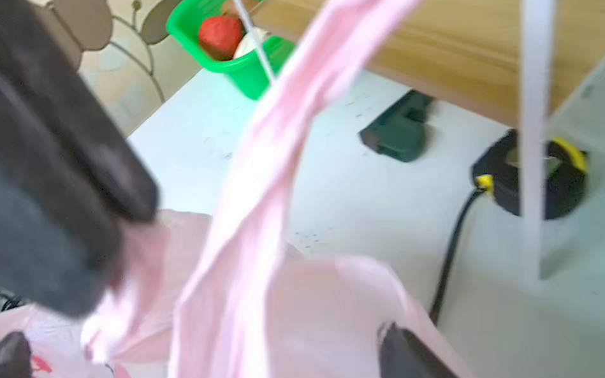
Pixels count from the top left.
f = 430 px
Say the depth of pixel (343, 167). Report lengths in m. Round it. 0.50
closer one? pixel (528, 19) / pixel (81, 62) pixel (528, 19)
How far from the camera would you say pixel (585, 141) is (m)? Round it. 0.44
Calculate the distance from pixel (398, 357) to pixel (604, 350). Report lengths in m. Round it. 0.32
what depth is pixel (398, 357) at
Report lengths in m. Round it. 0.09
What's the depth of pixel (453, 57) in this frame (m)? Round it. 0.31
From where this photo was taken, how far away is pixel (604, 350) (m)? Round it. 0.35
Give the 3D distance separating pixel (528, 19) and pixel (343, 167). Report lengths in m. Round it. 0.30
